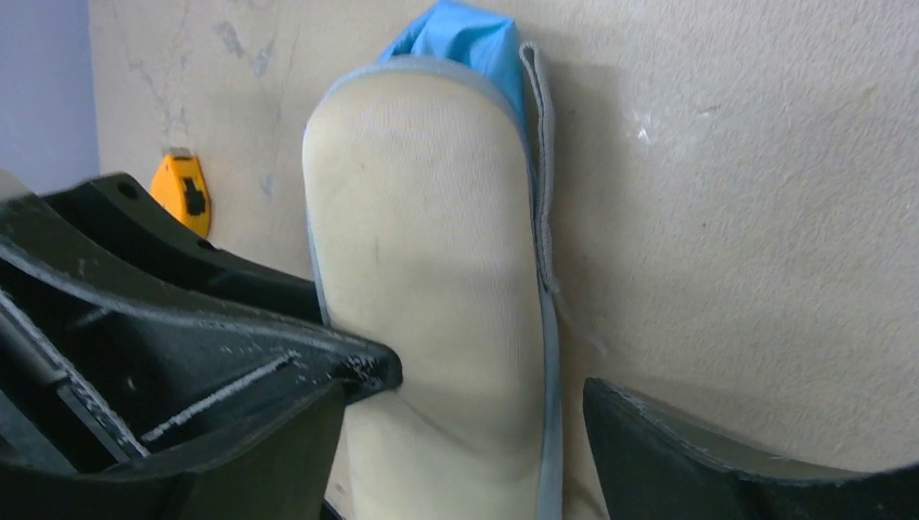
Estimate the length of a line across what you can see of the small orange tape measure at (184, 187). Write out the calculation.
Physical span ≈ 4.7 cm
Edge pixels: (159, 167), (210, 207)
Apparent span = √((210 − 159)² + (207 − 167)²) = 65 px
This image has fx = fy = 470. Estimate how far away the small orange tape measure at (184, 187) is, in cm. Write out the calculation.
Depth = focal length × physical span ÷ apparent span = 470 × 4.7 ÷ 65 = 34.0 cm
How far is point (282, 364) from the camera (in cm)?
14.5
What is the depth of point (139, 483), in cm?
6.1
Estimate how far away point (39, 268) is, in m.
0.12
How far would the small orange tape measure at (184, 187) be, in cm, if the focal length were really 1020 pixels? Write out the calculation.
Depth = focal length × physical span ÷ apparent span = 1020 × 4.7 ÷ 65 = 73.8 cm
